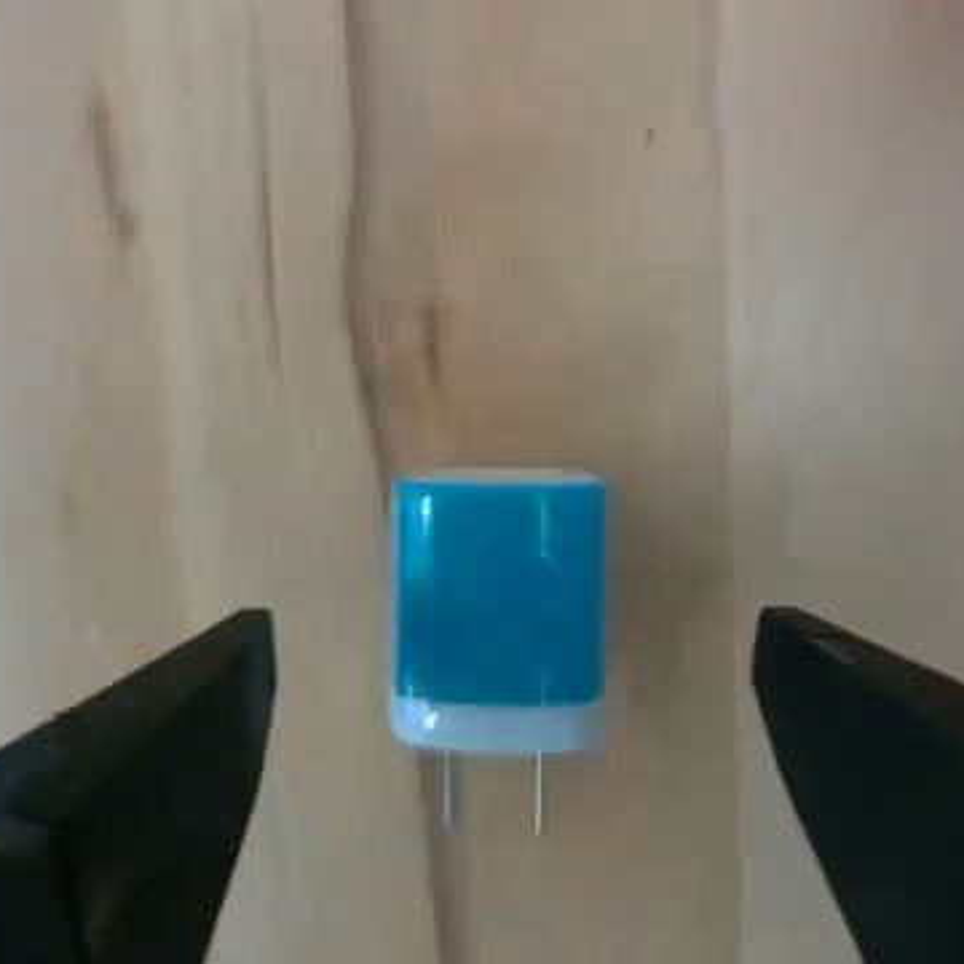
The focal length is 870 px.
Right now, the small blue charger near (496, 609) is 8 mm from the gripper tips.
